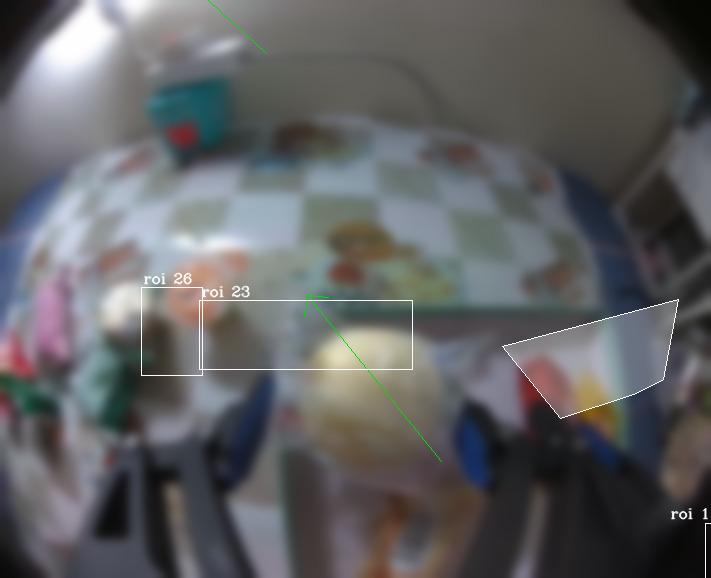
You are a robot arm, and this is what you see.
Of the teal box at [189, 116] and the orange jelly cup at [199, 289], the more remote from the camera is the teal box.
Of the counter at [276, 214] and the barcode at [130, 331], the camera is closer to the barcode.
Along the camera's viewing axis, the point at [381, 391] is 8 cm out.
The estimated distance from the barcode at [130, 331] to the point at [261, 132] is 25 cm.
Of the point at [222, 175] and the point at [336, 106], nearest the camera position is the point at [222, 175].
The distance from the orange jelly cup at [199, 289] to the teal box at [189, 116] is 21 cm.
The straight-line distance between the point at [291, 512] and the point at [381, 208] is 24 cm.
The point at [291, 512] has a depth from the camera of 13 cm.
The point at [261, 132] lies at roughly 26 cm from the camera.
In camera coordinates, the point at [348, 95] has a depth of 26 cm.
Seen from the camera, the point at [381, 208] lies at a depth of 22 cm.
